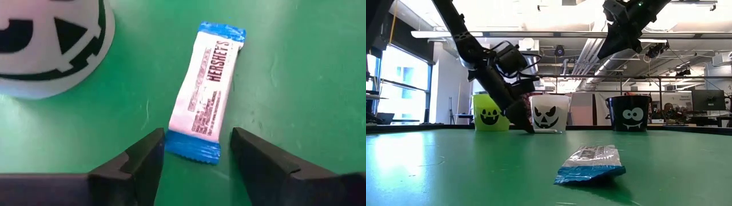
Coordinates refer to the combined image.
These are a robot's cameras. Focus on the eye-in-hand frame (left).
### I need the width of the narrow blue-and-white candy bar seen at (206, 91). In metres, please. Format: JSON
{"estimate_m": 0.027}

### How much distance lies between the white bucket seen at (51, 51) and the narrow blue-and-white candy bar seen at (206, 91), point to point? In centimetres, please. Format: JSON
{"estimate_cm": 9.1}

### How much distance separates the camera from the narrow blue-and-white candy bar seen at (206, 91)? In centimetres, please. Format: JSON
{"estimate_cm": 10.9}

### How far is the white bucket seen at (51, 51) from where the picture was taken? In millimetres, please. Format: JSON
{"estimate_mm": 103}

